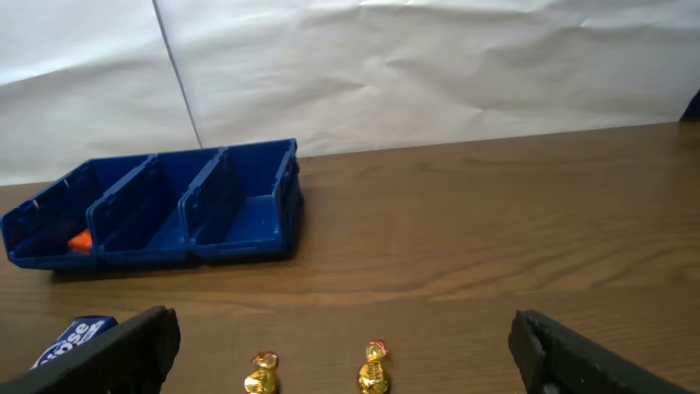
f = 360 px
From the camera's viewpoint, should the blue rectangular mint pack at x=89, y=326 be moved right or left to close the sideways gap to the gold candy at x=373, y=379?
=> Right
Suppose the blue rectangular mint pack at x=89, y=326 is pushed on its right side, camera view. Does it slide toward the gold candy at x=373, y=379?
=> No
